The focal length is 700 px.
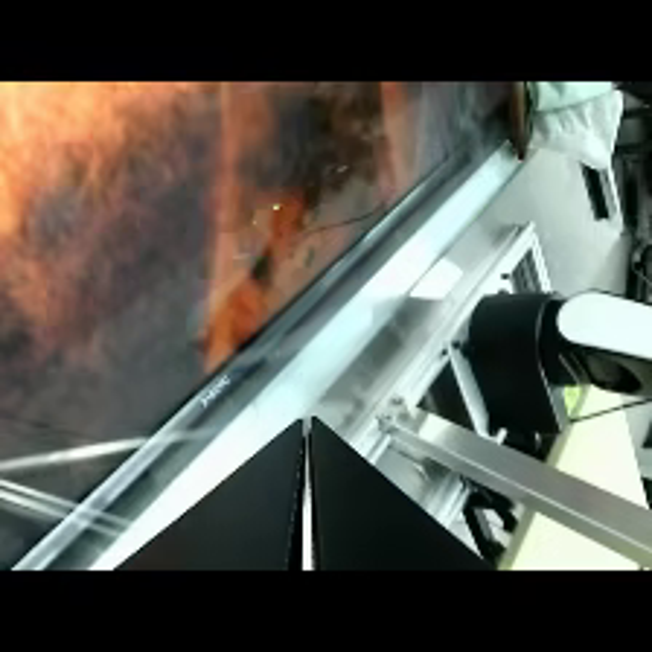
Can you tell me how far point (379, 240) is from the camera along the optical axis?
1.995 ft

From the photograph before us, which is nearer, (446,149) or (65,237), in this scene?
(65,237)

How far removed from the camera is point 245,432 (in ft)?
1.60

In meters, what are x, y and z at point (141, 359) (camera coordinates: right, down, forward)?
(-0.098, 0.013, 0.422)

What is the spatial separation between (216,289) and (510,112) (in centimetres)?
47.0

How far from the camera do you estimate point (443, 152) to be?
0.68 metres

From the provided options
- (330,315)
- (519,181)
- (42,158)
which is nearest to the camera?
(42,158)

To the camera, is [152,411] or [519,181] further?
[519,181]

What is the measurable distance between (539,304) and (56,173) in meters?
0.45

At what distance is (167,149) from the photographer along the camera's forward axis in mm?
433

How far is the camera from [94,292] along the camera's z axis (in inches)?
15.66

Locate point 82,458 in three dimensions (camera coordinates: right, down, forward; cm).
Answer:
(-12.4, 6.8, 39.4)

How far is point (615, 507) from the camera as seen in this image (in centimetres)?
41.9

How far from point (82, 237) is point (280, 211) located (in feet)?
0.54

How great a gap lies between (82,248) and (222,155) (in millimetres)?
126

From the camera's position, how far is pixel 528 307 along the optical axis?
25.71 inches

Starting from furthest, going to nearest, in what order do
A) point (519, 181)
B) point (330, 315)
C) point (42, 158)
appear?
point (519, 181) → point (330, 315) → point (42, 158)

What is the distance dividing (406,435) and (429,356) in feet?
0.37

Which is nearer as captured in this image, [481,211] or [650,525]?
[650,525]

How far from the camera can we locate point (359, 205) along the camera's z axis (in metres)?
0.58

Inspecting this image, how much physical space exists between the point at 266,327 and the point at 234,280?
46 millimetres

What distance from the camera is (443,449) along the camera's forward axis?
0.51 m

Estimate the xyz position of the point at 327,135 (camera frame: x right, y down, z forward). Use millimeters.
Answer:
(19, -160, 551)
